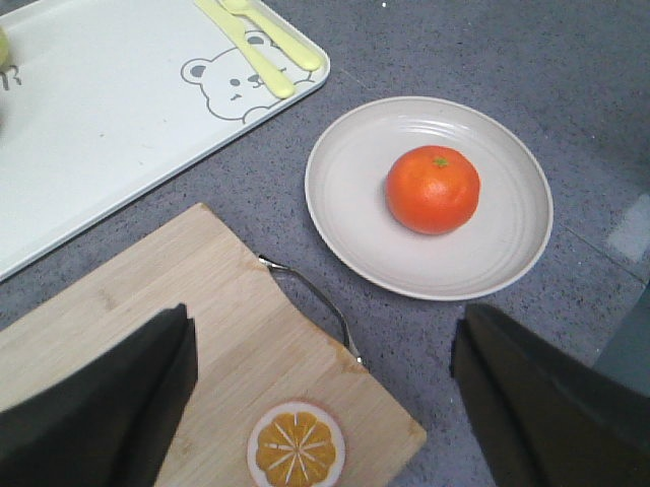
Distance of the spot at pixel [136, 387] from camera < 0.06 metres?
Nope.

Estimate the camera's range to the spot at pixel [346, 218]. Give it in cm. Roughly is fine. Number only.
41

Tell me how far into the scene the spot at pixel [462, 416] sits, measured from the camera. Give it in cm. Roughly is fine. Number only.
34

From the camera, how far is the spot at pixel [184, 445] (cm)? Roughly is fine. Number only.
30

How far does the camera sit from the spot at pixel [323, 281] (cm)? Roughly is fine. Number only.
38

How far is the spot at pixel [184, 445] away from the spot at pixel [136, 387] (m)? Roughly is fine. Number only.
0.25

